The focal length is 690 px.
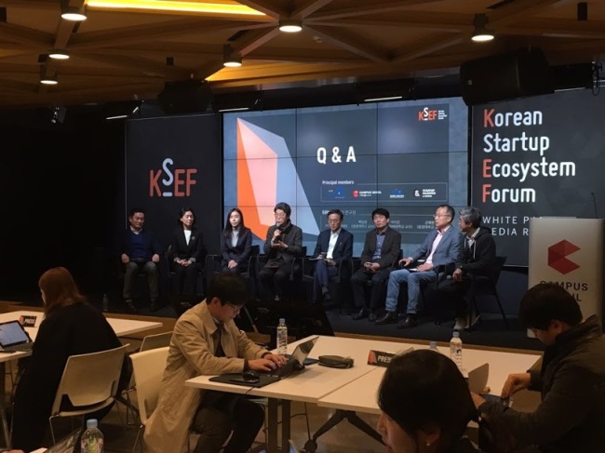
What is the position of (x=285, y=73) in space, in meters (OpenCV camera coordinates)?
(-0.18, -1.58, 7.20)

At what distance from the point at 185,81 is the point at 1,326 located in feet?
12.1

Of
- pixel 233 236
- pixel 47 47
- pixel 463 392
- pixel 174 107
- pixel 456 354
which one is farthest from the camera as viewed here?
pixel 233 236

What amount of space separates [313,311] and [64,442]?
2.36m

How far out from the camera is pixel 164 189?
34.2 feet

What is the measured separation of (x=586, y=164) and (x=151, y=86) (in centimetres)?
493

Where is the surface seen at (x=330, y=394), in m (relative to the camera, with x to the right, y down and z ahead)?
(0.12, 0.74, 3.05)

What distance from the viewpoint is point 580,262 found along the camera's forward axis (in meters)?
5.96

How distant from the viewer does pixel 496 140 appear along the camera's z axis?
8.14m

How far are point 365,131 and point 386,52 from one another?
251 cm

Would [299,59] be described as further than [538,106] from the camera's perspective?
No

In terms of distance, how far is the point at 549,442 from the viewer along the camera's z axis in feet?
7.97

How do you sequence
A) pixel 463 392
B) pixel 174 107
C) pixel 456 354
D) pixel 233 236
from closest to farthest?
pixel 463 392 → pixel 456 354 → pixel 174 107 → pixel 233 236

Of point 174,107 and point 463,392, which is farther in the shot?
point 174,107

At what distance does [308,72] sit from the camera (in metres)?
7.12

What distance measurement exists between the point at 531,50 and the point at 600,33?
53 centimetres

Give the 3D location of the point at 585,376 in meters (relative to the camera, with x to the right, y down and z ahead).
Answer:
(0.96, 0.51, 2.34)

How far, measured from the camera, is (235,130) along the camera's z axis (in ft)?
32.1

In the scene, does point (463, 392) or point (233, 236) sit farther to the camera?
point (233, 236)

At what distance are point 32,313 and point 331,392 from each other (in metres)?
3.06

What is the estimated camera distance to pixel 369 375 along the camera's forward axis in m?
3.45

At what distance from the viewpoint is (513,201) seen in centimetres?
809

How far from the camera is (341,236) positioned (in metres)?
8.28
